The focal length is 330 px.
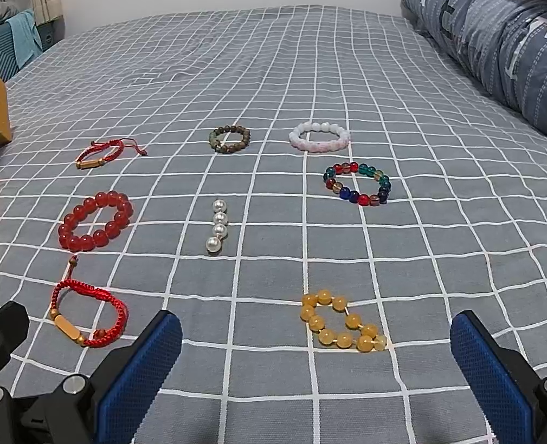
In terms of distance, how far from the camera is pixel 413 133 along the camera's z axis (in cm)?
40.1

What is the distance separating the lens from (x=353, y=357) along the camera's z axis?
18.4 centimetres

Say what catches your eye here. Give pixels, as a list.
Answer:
- yellow bead bracelet (342, 322)

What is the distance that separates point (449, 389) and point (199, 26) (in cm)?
115.4

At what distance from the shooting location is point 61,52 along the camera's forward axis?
95.4 cm

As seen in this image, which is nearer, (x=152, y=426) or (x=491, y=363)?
(x=491, y=363)

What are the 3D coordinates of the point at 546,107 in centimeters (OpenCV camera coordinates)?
(44.9, -19.8, 39.6)

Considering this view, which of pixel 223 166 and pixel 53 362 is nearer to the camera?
pixel 53 362

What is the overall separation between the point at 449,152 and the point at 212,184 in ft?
0.900

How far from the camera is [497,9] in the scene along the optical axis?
0.469 meters

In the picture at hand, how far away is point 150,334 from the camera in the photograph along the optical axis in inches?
3.81

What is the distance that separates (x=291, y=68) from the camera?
2.186 ft

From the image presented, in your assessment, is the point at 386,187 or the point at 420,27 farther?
the point at 420,27

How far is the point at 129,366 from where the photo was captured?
0.263 feet

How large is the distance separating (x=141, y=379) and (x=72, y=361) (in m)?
0.142

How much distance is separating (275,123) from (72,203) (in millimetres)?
273

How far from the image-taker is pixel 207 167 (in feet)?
1.127

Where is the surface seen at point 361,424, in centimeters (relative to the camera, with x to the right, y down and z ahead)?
(4.2, 10.6, 14.7)
